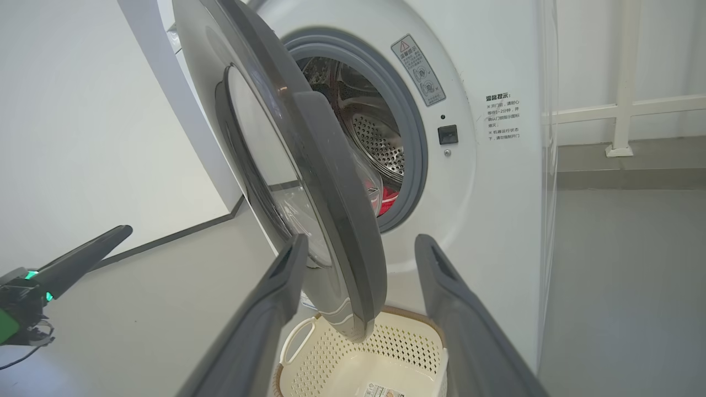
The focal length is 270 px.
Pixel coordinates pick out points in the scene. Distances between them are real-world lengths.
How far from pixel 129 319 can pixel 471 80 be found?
1.320 metres

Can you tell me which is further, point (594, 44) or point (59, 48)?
point (59, 48)

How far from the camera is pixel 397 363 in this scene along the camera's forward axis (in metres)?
0.516

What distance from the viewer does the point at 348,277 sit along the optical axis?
0.605 ft

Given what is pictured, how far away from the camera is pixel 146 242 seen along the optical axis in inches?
68.56

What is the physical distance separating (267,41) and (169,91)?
165.9 centimetres

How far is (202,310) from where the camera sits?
906 mm

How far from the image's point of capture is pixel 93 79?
133.6cm

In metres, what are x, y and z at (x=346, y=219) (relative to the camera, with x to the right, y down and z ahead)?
(-0.004, 0.013, 0.167)

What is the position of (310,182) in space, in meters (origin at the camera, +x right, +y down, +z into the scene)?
(-0.025, -0.009, 0.164)

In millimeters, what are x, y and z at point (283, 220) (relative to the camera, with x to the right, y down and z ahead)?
(-133, 43, 518)

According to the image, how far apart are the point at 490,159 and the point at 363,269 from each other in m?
0.186

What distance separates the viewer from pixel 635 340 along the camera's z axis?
42.6 centimetres

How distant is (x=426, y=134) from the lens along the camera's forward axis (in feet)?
1.047

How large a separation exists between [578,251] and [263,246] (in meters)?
1.105

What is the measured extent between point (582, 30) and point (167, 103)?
5.753 ft

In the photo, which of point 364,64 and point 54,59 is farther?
point 54,59

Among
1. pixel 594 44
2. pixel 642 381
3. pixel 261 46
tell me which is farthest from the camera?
pixel 594 44

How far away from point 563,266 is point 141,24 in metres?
2.005

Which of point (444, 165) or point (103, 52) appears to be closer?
point (444, 165)

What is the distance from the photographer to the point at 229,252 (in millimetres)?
1273

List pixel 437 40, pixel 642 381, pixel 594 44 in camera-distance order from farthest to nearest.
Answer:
pixel 594 44
pixel 642 381
pixel 437 40

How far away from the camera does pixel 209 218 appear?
1.722 meters
